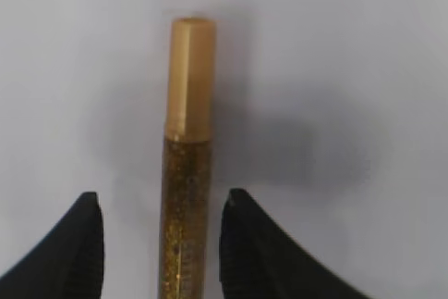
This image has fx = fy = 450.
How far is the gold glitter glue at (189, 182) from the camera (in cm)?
13.1
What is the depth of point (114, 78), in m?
0.136
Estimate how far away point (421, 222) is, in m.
0.133
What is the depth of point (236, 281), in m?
0.102
